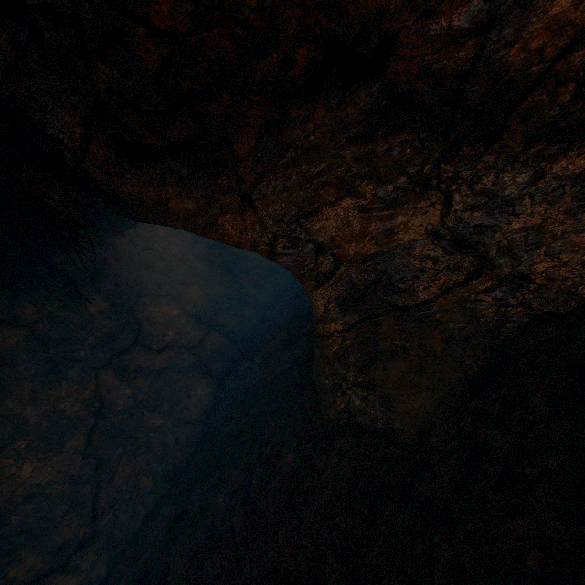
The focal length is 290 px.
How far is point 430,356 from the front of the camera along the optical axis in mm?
2893

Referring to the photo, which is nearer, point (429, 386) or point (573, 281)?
point (573, 281)

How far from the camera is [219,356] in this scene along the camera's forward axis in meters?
7.98

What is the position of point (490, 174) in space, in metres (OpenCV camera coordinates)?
(1.66, -0.99, 2.45)

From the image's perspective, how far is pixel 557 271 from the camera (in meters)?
2.35

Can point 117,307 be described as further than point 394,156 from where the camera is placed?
Yes

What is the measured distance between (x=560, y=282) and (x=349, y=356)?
1.91 metres

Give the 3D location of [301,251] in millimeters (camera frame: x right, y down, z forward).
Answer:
(93, -436, 3133)

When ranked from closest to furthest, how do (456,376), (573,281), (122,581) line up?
(573,281), (456,376), (122,581)

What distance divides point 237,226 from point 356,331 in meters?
1.72

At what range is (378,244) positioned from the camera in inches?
123

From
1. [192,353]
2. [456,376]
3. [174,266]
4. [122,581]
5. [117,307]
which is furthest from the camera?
[174,266]

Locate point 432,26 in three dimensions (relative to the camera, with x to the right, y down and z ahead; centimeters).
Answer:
(85, -162, 178)

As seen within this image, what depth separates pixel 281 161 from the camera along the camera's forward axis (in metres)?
2.78

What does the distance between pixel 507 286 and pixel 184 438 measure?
6099 mm

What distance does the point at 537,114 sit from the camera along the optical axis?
2.04 meters

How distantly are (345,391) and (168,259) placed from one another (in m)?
7.60

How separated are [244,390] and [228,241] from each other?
4.36m

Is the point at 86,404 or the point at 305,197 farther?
the point at 86,404

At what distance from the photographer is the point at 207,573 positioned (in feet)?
10.3

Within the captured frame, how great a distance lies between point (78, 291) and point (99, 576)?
4765 millimetres

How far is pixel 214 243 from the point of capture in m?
11.3

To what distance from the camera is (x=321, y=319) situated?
351 centimetres
